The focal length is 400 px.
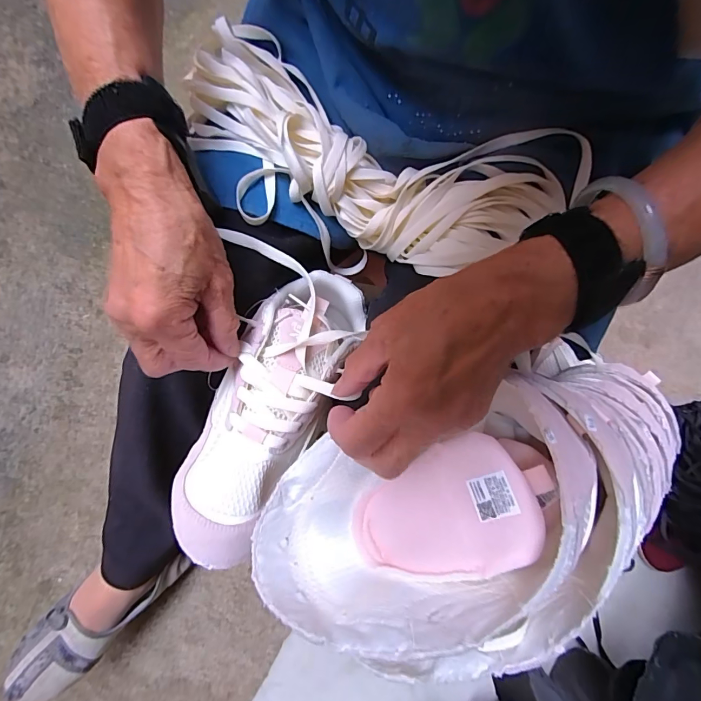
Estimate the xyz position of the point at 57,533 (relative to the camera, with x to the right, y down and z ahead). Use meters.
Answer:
(-0.434, 0.270, 0.593)

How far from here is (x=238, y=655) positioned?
56.3 cm

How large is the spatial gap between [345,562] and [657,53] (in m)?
0.36

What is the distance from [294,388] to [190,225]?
4.82 inches

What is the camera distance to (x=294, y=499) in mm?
271

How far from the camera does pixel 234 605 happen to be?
1.888ft

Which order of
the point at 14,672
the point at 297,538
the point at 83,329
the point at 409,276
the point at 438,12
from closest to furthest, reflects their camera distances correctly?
the point at 438,12, the point at 297,538, the point at 409,276, the point at 14,672, the point at 83,329

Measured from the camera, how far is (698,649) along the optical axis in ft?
1.43

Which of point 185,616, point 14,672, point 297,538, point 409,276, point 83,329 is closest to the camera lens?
point 297,538

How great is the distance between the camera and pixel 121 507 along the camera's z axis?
441 millimetres

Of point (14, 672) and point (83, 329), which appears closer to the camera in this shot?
point (14, 672)

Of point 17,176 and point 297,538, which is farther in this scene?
point 17,176

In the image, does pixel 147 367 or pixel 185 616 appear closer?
pixel 147 367

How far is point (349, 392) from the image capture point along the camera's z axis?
244 millimetres

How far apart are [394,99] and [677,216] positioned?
0.21m

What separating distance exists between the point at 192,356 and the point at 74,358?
526 mm

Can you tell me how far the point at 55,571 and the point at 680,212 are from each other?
0.80 m

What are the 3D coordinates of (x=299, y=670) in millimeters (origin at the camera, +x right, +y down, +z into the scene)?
(-71, 447, 560)

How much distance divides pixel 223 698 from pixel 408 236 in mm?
652

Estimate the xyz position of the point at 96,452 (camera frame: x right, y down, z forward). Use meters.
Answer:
(-0.391, 0.157, 0.618)

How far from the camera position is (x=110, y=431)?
62.4cm

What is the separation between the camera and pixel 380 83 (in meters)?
0.31

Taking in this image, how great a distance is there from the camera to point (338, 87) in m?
0.30
